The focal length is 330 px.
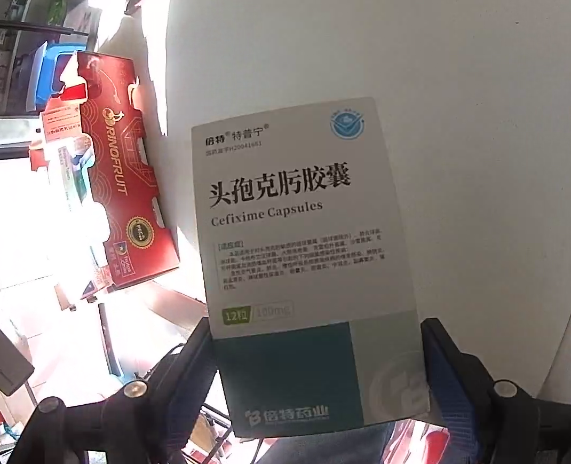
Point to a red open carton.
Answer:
(124, 175)

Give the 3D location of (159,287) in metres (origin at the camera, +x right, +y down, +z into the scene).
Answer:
(-0.177, 0.076, 0.429)

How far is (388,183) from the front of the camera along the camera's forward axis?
0.353 ft

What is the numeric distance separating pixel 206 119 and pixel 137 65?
0.160 metres

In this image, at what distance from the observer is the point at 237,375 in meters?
0.104

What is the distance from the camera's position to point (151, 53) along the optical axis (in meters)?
0.365

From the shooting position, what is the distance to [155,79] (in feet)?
1.211

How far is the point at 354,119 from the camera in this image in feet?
0.370

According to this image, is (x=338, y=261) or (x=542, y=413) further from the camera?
(x=338, y=261)

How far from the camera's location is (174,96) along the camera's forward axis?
35.9 cm

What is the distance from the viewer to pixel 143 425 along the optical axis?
0.068 meters

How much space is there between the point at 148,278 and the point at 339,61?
0.320m

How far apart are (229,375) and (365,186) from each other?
0.261 ft

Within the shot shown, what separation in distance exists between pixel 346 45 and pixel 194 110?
18.3 centimetres

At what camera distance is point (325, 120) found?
113 millimetres

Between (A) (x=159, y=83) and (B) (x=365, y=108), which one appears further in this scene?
(A) (x=159, y=83)

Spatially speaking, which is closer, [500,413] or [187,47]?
[500,413]

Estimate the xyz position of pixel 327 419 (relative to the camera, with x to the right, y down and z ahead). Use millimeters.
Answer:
(13, 64, 98)
